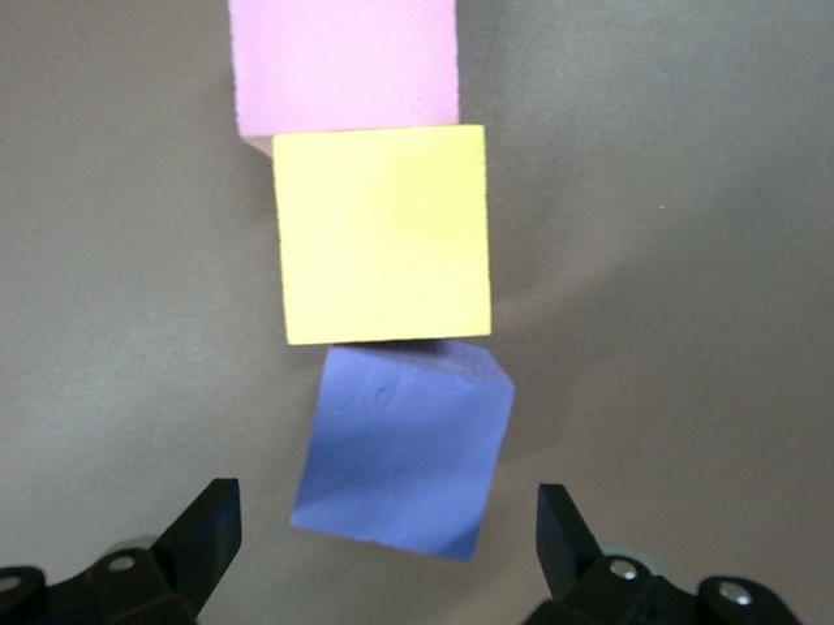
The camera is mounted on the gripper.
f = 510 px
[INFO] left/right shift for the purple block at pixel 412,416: right by 8 mm
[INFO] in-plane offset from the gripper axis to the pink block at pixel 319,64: left by 18 mm, up by 135 mm
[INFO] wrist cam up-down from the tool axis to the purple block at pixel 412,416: up by 33 mm
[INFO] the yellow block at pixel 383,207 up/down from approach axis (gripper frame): up by 95 mm
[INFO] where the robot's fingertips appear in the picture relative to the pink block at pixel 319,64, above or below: below
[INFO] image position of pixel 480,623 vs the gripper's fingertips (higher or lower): lower
